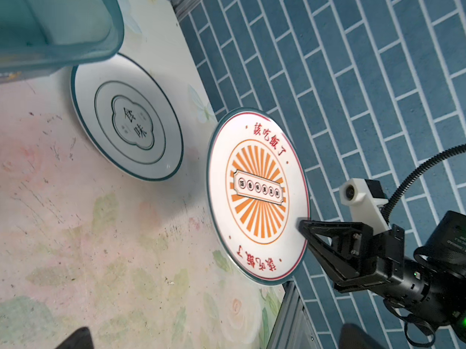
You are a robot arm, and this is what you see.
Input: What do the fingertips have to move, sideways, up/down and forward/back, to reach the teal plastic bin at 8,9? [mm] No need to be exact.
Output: left by 214, up by 123, forward by 247
